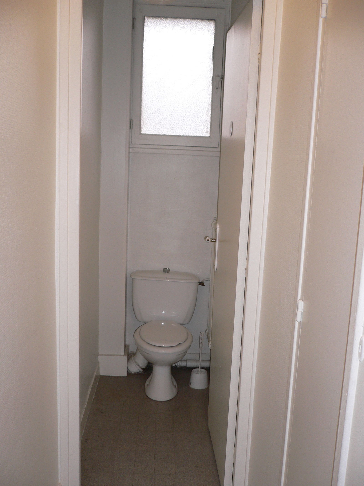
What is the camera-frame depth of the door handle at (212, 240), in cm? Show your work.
Edges: (217, 222), (214, 270)
Actual size across the line of sight ≈ 23.9 cm
Size in the image = √((217 − 214)² + (270 − 222)²) = 48 px
Focal length ≈ 490 px
Depth = focal length × actual size / size in the image = 490 × 23.9 / 48 = 244.0 cm
